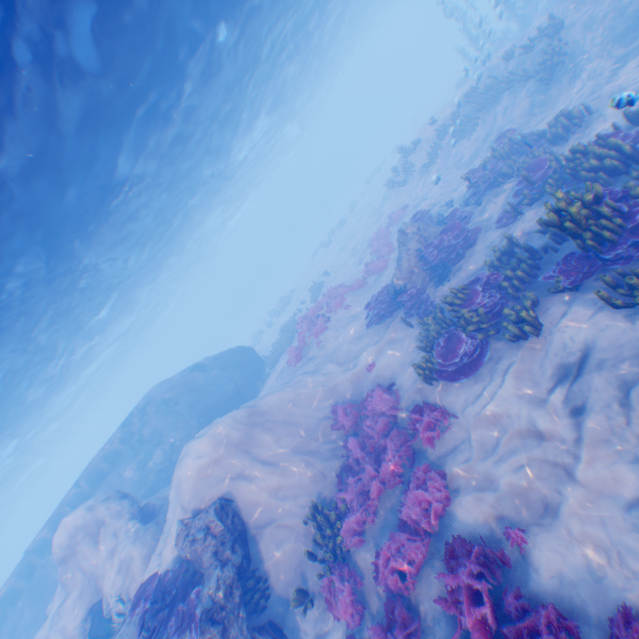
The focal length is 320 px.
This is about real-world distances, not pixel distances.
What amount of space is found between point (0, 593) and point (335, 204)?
63875mm

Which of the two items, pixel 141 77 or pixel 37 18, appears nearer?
pixel 37 18

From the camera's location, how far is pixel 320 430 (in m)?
11.2

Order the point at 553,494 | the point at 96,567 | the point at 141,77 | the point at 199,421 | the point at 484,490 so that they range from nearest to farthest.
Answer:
the point at 553,494 < the point at 484,490 < the point at 141,77 < the point at 96,567 < the point at 199,421

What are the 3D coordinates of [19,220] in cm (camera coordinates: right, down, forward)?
(-966, -320, 1029)

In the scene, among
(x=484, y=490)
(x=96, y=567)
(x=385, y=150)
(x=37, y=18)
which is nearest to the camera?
(x=484, y=490)

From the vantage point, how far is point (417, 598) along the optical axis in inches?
241

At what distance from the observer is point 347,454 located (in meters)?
9.95

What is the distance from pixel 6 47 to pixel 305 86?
33.9m

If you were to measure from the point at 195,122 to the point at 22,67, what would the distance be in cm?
1059

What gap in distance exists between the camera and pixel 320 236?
51.8 meters

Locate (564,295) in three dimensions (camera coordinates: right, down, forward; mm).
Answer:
(5673, -566, 7395)

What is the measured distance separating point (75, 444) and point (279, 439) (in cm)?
7728

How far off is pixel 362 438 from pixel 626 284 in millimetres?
7457

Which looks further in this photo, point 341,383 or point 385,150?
point 385,150

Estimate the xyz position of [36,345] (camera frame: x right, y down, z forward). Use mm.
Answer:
(-15684, 1466, 17703)

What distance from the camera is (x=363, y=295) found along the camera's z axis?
18203 millimetres

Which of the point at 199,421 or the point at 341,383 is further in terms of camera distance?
the point at 199,421

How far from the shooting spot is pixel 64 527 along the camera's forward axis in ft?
42.7

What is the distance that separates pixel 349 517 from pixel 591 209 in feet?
28.5

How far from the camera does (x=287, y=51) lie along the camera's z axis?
22.0 metres

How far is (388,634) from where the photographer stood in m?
5.75

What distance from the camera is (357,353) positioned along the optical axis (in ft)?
45.4
